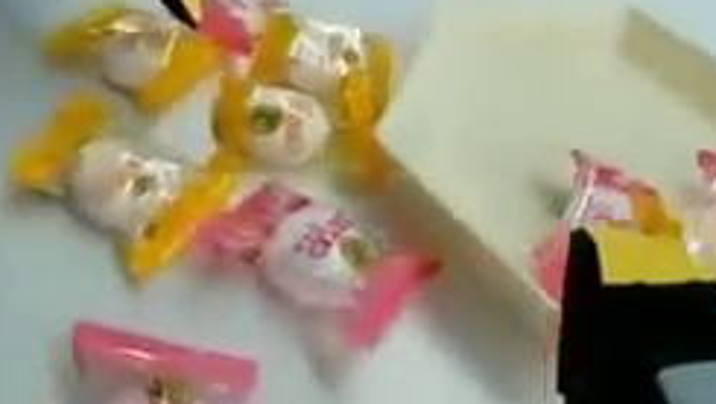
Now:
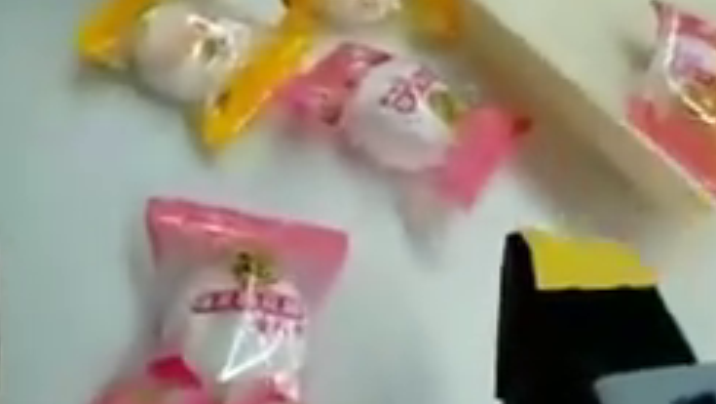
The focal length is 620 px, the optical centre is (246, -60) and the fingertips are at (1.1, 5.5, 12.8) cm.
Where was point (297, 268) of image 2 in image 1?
[209, 392]
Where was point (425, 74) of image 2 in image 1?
[339, 221]
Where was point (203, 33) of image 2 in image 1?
[135, 171]
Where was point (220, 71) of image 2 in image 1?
[150, 205]
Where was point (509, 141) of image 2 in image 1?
[417, 284]
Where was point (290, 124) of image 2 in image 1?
[210, 262]
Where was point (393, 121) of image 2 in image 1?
[305, 265]
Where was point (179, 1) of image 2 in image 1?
[115, 138]
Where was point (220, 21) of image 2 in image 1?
[152, 160]
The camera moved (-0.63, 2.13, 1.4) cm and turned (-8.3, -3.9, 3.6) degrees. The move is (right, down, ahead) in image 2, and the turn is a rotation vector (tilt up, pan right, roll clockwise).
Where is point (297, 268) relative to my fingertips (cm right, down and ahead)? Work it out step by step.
In image 1: (209, 392)
Lens distortion: too large to triangulate
Estimated depth ≈ 13.3 cm
Right of the camera ≈ 1.2 cm
Down from the camera ≈ 7.8 cm
Offset = (right, down, depth) − fingertips = (1.2, 7.8, 13.3) − (1.1, 5.5, 12.8) = (0.1, 2.3, 0.5) cm
Would closing now pinch that exact spot? no
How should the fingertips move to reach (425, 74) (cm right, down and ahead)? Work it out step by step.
In image 1: (339, 221)
Lens distortion: too large to triangulate
Estimated depth ≈ 17.7 cm
Right of the camera ≈ 5.4 cm
Down from the camera ≈ 4.0 cm
Offset = (right, down, depth) − fingertips = (5.4, 4.0, 17.7) − (1.1, 5.5, 12.8) = (4.3, -1.5, 4.9) cm
Would closing now pinch that exact spot? no
